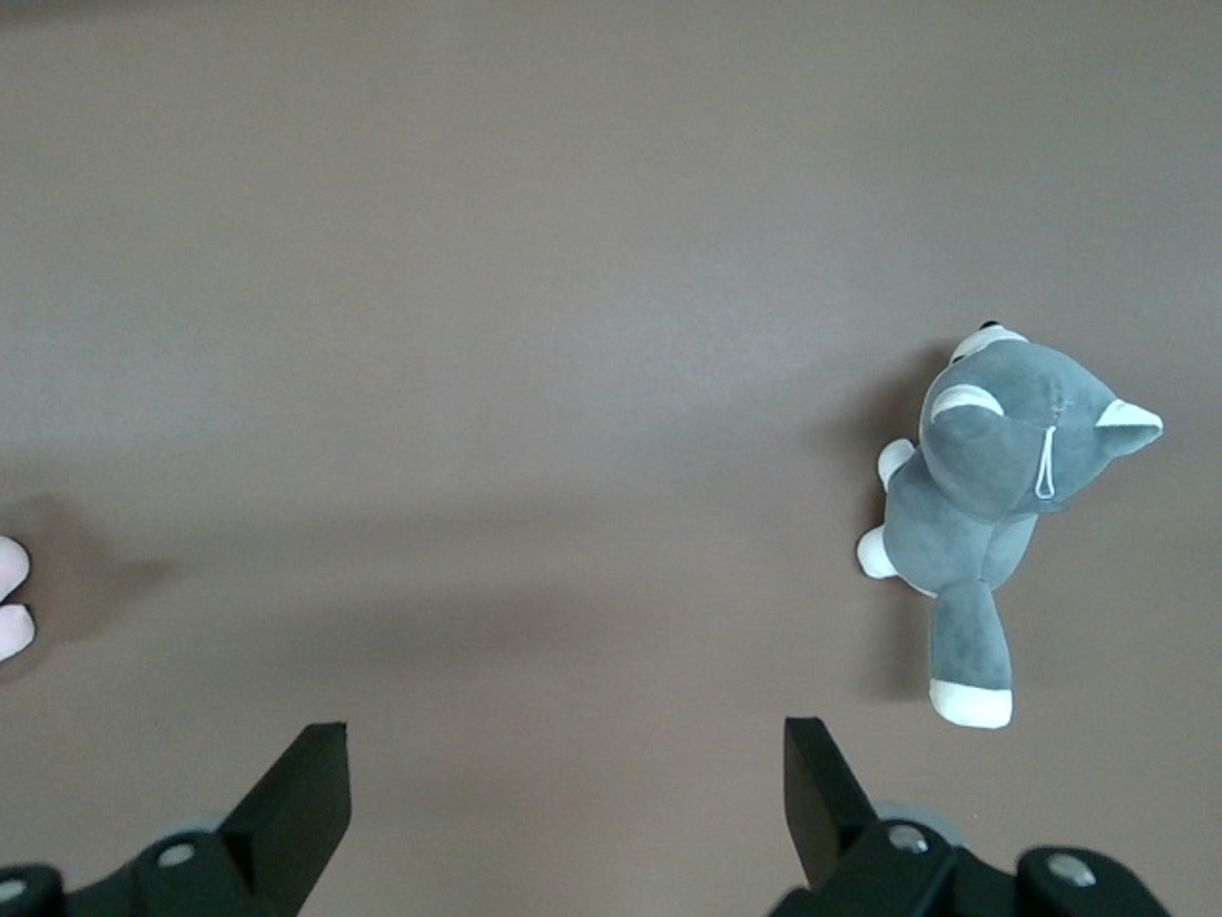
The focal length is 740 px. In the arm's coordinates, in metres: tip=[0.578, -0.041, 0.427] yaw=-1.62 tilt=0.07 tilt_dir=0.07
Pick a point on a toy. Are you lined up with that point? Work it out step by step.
Toy: at (1020, 428)
Spot straight below the gripper: (602, 508)
Error right in the image ≈ 0.258 m
Error up in the image ≈ 0.061 m
Image right, in the arm's axes = (cos(yaw), sin(yaw)) = (cos(-1.62), sin(-1.62)) = (-0.049, -0.999)
Image up, in the arm's axes = (-sin(yaw), cos(yaw)) = (0.999, -0.049)
Move = error right × image right + error up × image up = 0.258 × (-0.049, -0.999) + 0.061 × (0.999, -0.049) = (0.048, -0.261) m
New position = tip + move = (0.578, -0.041) + (0.048, -0.261) = (0.626, -0.302) m
Distance to move = √(0.048² + (-0.261)²) = 0.265 m
Lined up (within 0.02 m)? 0.265 ≥ 0.02, so no
